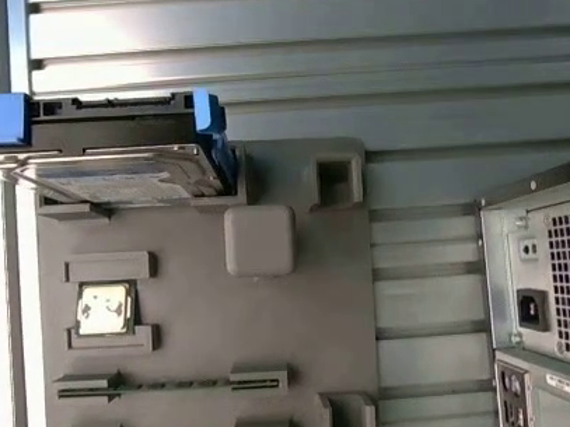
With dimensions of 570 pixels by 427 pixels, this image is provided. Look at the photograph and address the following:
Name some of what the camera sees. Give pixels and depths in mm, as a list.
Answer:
- grey fixture plate (297, 324): 361 mm
- disk (108, 170): 250 mm
- desk (256, 44): 385 mm

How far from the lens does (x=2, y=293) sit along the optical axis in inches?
14.35

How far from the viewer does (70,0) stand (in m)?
0.387

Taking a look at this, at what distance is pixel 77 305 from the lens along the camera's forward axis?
35.1cm

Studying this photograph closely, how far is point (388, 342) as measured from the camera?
0.365 m

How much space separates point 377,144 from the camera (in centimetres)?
37.9

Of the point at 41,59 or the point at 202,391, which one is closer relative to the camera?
the point at 202,391

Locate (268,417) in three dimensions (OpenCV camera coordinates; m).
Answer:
(-0.011, 0.133, 0.354)

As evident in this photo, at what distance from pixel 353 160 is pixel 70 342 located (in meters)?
0.211

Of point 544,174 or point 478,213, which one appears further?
point 478,213

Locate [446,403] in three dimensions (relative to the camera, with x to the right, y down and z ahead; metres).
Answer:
(0.108, 0.127, 0.362)

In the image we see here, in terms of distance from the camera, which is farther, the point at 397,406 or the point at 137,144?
the point at 397,406

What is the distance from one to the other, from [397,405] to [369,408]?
0.170ft

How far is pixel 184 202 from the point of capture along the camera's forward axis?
35.2cm

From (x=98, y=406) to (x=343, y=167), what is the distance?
0.221 metres

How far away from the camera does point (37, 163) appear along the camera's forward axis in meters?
0.234

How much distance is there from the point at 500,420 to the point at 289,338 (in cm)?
14.6

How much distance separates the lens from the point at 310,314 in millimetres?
361
